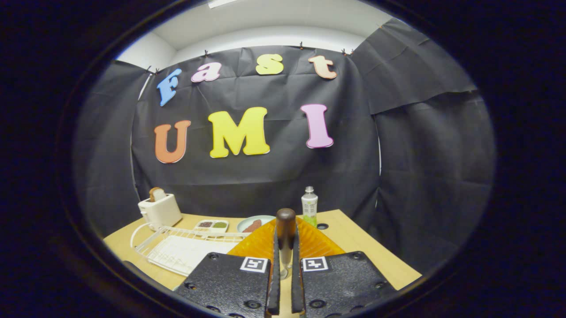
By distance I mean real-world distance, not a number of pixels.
Input: What's the as-the-crow-flies distance from pixel (333, 141) to pixel (392, 213)?
Output: Just about 63.3 cm.
Input: What is the depth value of pixel (330, 146)?
Output: Roughly 79.0 cm from the viewpoint.
Input: Under 50 cm from the camera, pixel (328, 183)? Return a boolean.
Output: false
Input: Given pixel (239, 184) and pixel (319, 225), return the one farther from the camera.
Output: Pixel (239, 184), it's more distant.
Input: What depth would a depth sensor at the camera report for pixel (188, 130)?
Output: 69.8 cm.
Input: Check whether the distance from the camera to pixel (392, 213) exceeds 38 cm. Return a boolean.
Output: true
